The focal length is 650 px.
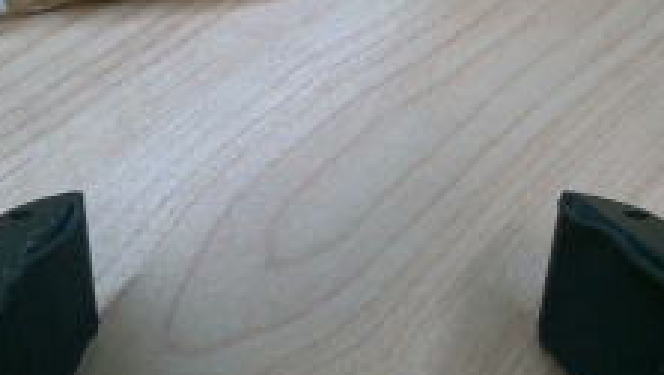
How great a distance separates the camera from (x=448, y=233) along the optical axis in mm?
112

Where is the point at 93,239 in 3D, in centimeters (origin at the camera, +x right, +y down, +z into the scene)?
(-4.0, 0.9, 10.6)

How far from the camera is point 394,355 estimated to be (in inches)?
3.95

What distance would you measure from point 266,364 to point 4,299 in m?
0.044

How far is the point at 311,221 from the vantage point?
0.365ft

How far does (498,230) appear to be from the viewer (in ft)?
0.373

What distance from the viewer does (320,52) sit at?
13.1cm

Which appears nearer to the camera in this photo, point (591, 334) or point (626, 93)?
point (591, 334)

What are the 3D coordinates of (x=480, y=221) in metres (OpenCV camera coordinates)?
(0.025, 0.006, 0.114)

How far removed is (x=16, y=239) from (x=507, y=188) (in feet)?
0.267

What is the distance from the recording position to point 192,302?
4.01 inches

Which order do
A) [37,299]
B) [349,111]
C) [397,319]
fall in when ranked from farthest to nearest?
1. [349,111]
2. [397,319]
3. [37,299]

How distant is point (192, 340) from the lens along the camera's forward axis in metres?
0.098

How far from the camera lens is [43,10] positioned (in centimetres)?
13.0

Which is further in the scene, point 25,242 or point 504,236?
point 504,236

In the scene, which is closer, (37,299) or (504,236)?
(37,299)

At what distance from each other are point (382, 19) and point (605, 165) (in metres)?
0.051

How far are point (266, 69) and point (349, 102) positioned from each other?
0.058 ft

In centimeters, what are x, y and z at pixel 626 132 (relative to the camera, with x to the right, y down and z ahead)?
(5.5, -1.0, 12.7)

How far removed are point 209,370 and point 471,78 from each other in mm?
75

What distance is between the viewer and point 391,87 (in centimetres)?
12.7

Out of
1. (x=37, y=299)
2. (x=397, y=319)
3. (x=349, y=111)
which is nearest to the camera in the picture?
(x=37, y=299)

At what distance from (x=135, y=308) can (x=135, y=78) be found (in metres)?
0.047
